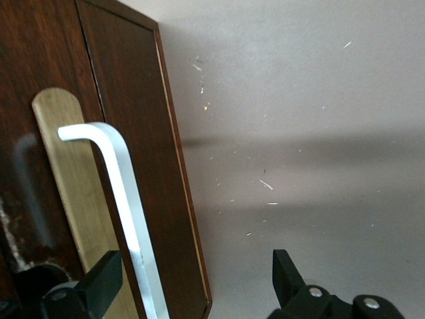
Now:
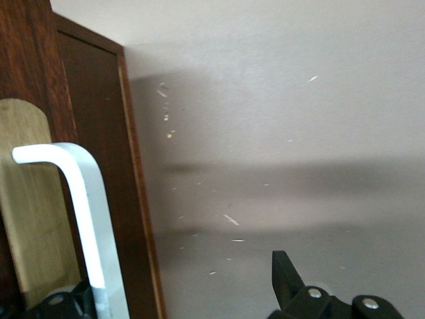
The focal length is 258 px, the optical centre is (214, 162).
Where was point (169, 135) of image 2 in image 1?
[205, 108]
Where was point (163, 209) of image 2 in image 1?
[201, 177]
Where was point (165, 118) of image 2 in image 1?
[201, 91]
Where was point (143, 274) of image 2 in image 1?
[186, 235]
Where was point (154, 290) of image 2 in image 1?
[196, 251]
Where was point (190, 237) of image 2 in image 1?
[227, 202]
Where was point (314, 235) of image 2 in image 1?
[346, 196]
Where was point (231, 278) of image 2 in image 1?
[266, 238]
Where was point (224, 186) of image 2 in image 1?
[260, 153]
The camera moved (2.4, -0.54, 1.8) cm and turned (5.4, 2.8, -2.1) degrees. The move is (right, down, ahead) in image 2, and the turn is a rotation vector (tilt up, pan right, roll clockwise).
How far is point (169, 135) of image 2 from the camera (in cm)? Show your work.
Match in image 1: (205, 108)
Lens distortion: small
With the camera's turn undone = (205, 108) rotated by (-5.4, -2.8, 2.1) degrees = (194, 132)
Parallax in x = 194 - 169 = 25 px
Pixels from centre = 194 - 214 = -20 px
Depth = (focal length * move right - pixels from centre * move ahead) / parallax = (258 * 2.4 - (-20) * 1.8) / 25 = (619.2 - (-36)) / 25 = 655.2 / 25 = 26.2 cm
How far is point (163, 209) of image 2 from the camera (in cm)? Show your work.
Match in image 1: (201, 177)
Lens distortion: small
With the camera's turn undone = (201, 177) rotated by (-5.4, -2.8, 2.1) degrees = (187, 201)
Parallax in x = 187 - 163 = 24 px
Pixels from centre = 187 - 214 = -27 px
Depth = (focal length * move right - pixels from centre * move ahead) / parallax = (258 * 2.4 - (-27) * 1.8) / 24 = (619.2 - (-48.6)) / 24 = 667.8 / 24 = 27.8 cm
